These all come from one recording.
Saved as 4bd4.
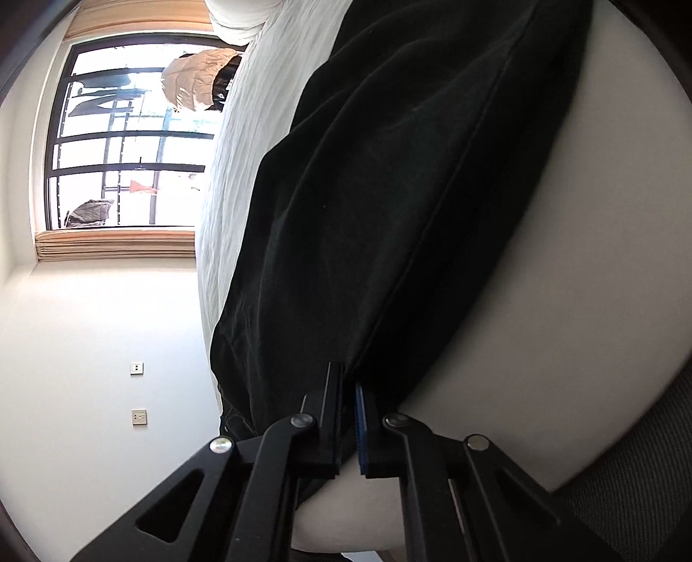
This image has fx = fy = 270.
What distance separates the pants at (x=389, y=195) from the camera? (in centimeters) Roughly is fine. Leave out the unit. 12
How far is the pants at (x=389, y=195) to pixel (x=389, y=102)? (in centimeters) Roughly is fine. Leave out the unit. 6
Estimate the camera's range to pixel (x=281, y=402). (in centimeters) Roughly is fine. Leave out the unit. 20
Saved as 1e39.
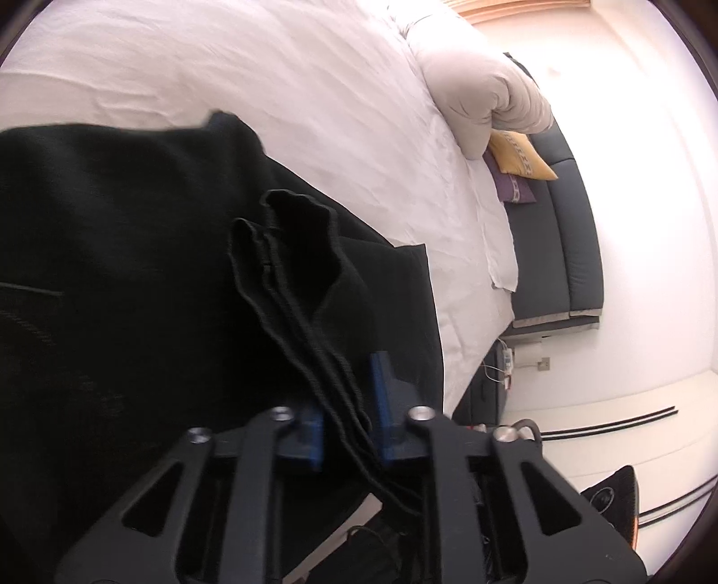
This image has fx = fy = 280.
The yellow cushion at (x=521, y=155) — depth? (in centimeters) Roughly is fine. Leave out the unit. 114
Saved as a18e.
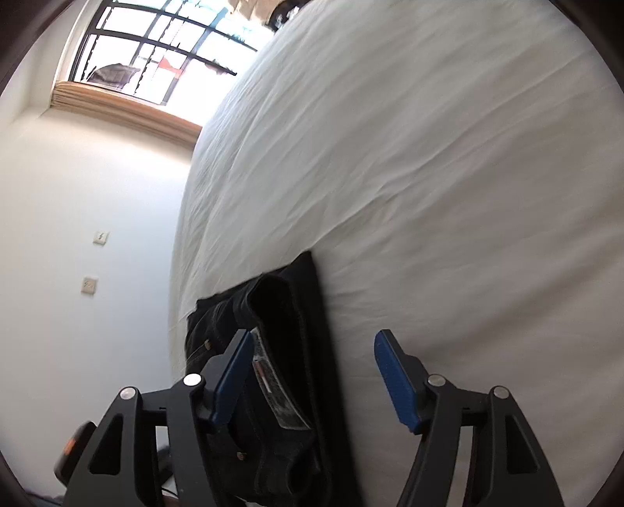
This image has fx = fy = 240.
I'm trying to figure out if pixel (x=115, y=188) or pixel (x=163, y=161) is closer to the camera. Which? pixel (x=115, y=188)
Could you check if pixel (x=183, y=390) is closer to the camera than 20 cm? Yes.
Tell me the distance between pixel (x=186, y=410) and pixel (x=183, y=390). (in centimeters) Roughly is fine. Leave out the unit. 1
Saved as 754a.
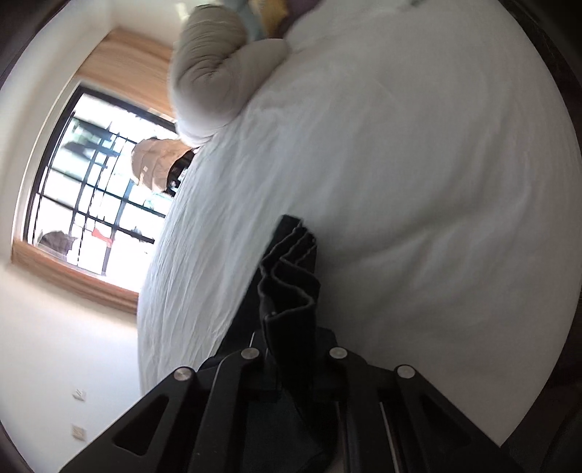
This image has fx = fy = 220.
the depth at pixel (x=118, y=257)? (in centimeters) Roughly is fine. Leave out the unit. 215
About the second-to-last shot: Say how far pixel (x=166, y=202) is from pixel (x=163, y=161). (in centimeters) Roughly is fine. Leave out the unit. 53
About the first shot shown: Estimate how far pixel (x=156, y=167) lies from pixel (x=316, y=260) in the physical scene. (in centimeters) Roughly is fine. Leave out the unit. 267
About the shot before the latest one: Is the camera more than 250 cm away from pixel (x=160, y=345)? No.
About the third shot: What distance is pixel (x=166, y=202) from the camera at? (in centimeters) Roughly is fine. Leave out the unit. 155
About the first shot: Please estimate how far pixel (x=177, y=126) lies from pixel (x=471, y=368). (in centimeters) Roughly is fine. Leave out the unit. 282
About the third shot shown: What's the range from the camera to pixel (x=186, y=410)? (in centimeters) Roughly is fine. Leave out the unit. 6
